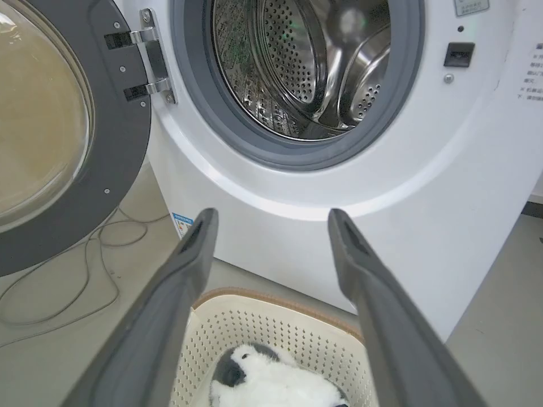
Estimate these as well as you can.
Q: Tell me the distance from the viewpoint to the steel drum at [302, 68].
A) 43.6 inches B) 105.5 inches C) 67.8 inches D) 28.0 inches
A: D) 28.0 inches
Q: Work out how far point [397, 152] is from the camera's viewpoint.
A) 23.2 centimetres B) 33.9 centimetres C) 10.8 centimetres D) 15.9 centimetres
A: B) 33.9 centimetres
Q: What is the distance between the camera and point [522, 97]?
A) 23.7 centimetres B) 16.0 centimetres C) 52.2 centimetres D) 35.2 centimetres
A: A) 23.7 centimetres
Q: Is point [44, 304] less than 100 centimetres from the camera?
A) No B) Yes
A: B) Yes
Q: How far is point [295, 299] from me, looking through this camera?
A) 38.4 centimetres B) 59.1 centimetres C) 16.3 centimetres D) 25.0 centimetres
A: B) 59.1 centimetres
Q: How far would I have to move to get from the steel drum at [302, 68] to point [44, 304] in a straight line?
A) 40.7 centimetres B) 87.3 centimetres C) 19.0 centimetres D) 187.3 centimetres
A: B) 87.3 centimetres
